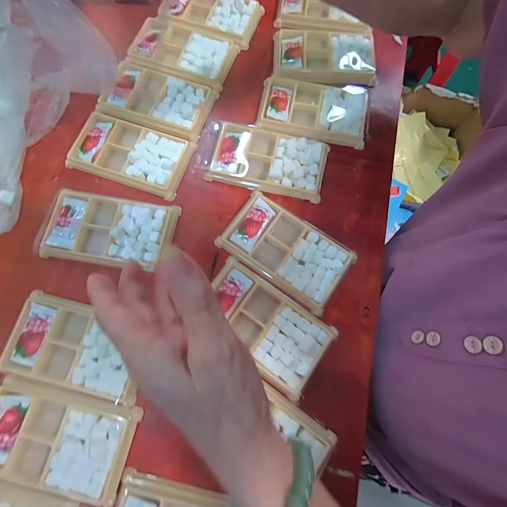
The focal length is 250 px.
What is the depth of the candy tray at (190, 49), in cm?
33.5
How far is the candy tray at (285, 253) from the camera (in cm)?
27.1
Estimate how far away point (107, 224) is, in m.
0.270
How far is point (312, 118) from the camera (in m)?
0.309
